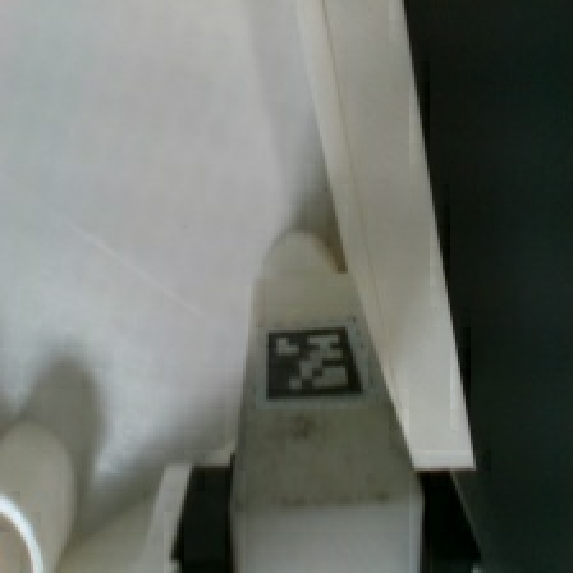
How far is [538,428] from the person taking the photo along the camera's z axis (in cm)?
16.6

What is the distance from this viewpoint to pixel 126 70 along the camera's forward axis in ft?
0.452

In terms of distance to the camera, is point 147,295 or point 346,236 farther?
point 147,295

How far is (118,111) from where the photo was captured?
140mm

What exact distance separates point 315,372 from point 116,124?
0.319ft

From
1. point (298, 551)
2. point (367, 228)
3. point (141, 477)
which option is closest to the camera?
point (298, 551)

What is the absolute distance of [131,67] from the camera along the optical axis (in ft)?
0.452

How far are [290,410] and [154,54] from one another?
9.5cm

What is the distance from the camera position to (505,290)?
0.155 meters

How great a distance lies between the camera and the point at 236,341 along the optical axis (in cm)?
15.6

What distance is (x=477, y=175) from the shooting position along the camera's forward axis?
0.148m

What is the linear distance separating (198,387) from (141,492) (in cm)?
3.6

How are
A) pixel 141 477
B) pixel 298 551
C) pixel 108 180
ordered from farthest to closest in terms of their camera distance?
pixel 141 477, pixel 108 180, pixel 298 551

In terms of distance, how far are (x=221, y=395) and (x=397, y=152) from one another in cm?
8.6

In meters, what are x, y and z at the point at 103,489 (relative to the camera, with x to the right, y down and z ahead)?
(-0.076, 0.048, 0.166)

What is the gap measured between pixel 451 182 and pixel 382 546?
10.2cm

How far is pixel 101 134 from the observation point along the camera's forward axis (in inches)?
5.57

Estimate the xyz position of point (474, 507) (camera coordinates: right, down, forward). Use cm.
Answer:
(7.8, 5.4, 17.1)

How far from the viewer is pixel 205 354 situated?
157mm

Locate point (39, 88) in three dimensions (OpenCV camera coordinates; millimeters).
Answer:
(-86, -37, 138)

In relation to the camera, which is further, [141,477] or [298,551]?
[141,477]

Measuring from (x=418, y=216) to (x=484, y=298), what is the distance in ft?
0.169

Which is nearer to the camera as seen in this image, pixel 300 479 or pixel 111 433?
pixel 300 479
